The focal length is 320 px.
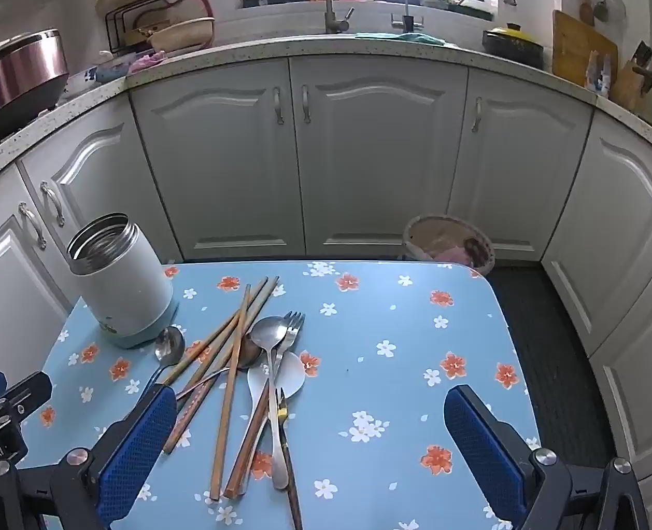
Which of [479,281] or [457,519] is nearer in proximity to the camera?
[457,519]

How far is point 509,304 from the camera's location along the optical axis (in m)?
0.973

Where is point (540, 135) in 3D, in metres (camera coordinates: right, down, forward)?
(0.652, -0.408, 0.753)

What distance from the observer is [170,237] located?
40.25 inches

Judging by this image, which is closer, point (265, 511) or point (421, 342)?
point (265, 511)

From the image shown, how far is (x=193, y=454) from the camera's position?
0.757ft

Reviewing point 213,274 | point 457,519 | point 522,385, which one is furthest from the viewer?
point 213,274

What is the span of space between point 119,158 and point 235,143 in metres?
0.326

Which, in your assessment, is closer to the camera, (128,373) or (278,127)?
(128,373)

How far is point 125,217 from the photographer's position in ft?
0.959

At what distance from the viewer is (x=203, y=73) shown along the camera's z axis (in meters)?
0.677

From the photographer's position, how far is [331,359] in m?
0.310

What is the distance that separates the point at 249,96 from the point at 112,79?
0.558 metres

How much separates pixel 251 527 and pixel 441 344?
25.9cm

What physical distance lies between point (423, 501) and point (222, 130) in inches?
35.46

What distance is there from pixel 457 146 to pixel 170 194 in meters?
0.885

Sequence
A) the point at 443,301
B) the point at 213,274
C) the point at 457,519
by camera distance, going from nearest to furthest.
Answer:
the point at 457,519 < the point at 443,301 < the point at 213,274

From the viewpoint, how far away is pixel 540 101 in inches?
26.85

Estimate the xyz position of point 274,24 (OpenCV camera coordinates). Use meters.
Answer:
(-0.183, -0.982, 1.014)

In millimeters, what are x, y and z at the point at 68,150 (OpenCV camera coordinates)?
(-546, -268, 492)

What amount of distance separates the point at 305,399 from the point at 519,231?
104.9 centimetres

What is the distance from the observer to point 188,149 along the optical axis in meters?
0.831

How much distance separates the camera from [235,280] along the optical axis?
1.297ft
